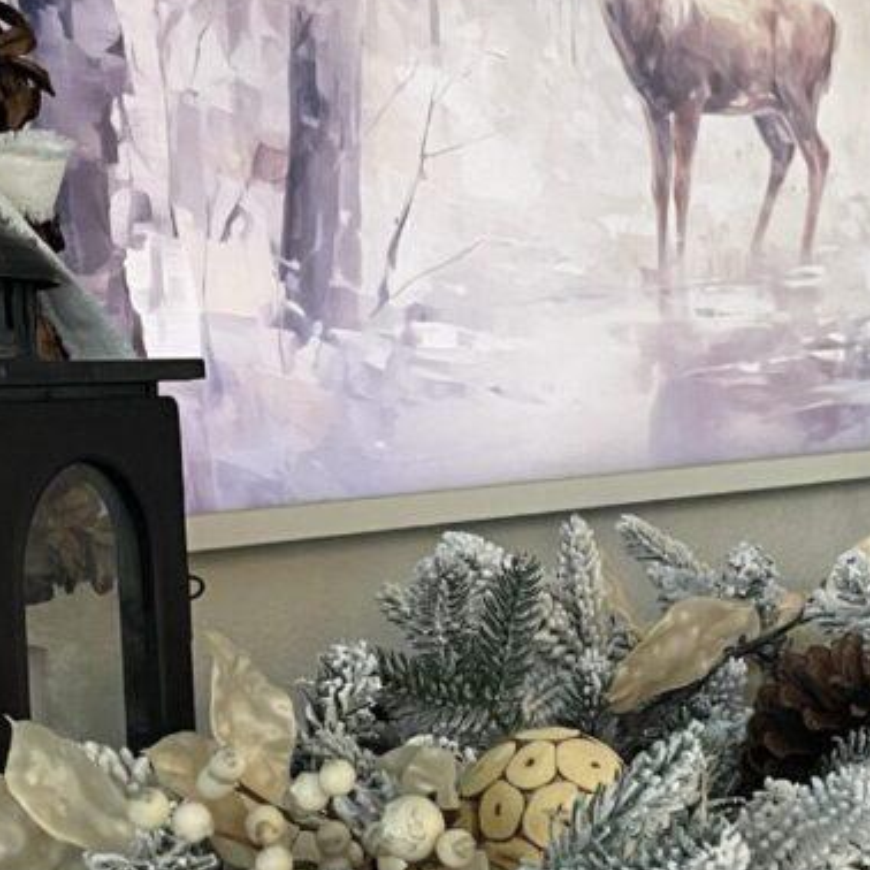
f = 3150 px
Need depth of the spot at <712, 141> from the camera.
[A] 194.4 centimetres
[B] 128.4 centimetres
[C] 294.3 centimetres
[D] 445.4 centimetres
A
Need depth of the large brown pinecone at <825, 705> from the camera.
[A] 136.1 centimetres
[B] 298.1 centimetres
A
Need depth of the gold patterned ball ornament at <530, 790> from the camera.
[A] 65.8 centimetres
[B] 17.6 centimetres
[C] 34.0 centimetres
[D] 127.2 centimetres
D
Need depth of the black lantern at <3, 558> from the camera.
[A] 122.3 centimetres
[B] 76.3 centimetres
A
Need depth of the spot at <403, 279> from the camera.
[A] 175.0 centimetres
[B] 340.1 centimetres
A
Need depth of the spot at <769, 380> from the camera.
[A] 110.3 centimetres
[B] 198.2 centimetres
B
